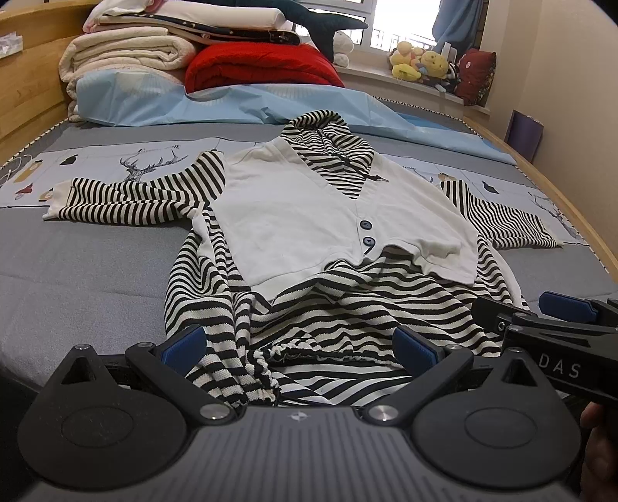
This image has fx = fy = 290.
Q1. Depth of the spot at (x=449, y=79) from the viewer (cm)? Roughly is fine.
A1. 129

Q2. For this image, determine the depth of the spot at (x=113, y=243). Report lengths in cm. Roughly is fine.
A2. 39

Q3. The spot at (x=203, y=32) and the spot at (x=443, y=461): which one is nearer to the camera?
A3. spot at (x=443, y=461)

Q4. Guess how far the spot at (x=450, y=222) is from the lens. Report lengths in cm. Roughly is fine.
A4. 52

